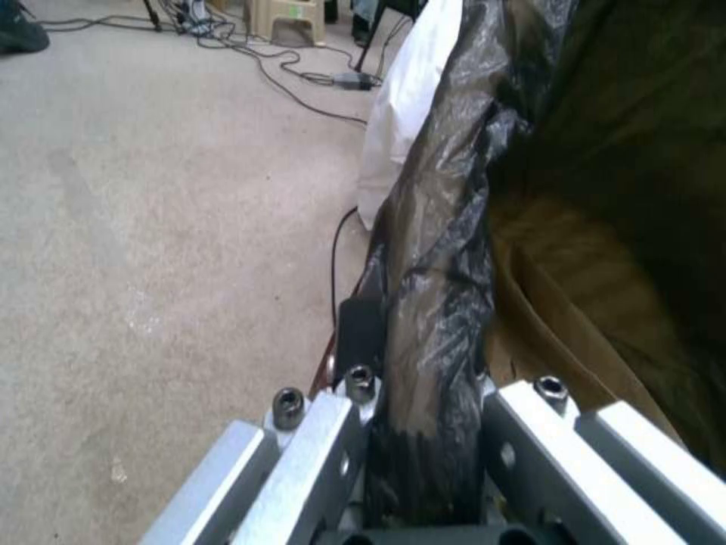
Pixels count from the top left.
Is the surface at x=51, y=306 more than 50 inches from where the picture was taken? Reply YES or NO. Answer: NO.
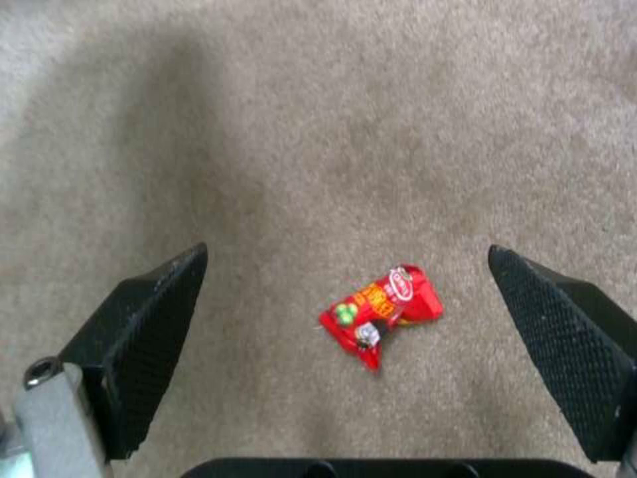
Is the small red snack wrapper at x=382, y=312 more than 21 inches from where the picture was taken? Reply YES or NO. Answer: NO.
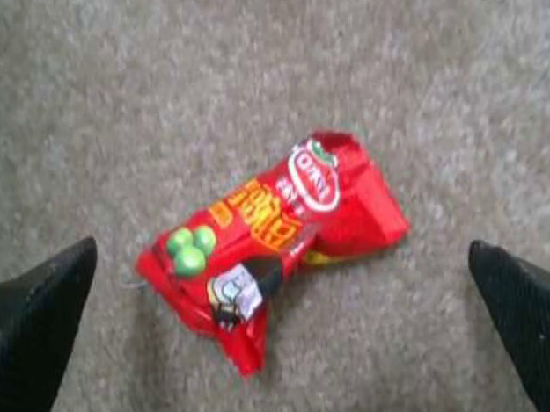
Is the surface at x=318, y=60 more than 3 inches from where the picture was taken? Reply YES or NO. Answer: YES.
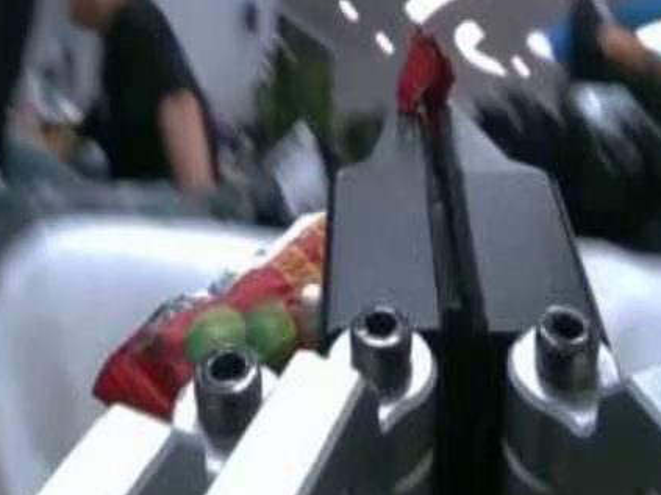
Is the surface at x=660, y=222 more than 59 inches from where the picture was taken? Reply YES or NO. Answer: NO.
